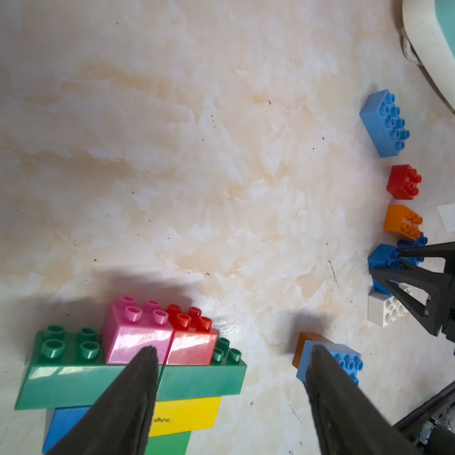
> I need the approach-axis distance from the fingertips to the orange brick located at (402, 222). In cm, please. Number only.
21.3
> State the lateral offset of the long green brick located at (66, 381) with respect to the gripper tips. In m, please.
left by 0.076
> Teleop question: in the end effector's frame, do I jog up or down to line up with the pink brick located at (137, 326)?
down
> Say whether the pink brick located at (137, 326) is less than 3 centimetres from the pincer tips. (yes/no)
no
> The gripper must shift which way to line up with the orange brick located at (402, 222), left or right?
right
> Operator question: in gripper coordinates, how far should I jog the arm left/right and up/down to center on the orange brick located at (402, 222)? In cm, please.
right by 21.2, down by 5.6
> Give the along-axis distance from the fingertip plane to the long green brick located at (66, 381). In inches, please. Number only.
0.4
